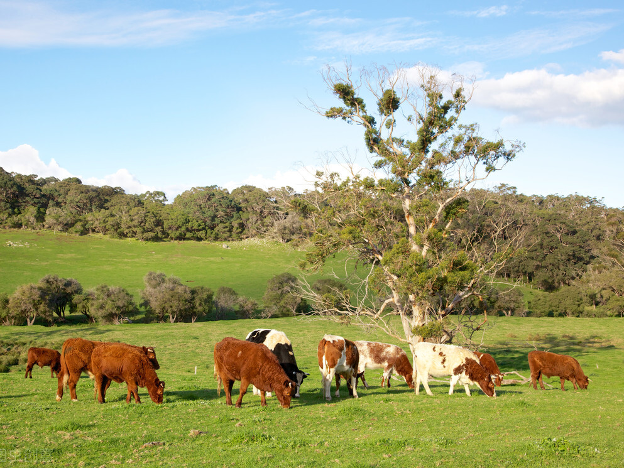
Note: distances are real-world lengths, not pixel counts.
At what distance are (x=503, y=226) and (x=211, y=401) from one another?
18259mm

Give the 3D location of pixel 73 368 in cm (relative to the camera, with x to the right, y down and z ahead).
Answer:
(-601, 339, 1190)

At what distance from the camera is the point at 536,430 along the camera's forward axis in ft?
32.9

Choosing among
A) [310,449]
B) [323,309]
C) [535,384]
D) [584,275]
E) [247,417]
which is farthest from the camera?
[584,275]

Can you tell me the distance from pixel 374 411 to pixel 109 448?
6.22 meters

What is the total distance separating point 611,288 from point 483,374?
5539 centimetres

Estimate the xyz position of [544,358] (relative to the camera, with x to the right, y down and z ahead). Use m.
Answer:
(9.50, 5.08, 19.32)

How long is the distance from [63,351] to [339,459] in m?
8.22

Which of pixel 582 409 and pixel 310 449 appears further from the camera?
pixel 582 409

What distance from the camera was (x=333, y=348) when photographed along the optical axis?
14485 mm

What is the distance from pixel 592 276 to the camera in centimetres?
6249

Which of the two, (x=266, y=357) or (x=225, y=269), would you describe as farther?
(x=225, y=269)

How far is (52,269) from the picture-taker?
6883 centimetres

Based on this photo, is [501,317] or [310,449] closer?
[310,449]

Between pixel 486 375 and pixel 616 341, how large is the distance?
33271mm

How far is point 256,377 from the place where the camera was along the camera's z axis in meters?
12.1

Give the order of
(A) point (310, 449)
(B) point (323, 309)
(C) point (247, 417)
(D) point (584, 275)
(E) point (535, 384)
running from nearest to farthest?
(A) point (310, 449) < (C) point (247, 417) < (E) point (535, 384) < (B) point (323, 309) < (D) point (584, 275)

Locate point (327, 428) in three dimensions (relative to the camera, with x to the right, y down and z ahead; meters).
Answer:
(0.32, 4.12, 10.04)

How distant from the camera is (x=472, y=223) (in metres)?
38.3

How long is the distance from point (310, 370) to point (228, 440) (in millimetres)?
18558

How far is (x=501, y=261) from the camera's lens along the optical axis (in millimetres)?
24356

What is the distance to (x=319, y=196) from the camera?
25688 millimetres

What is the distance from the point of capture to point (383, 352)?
54.4 feet
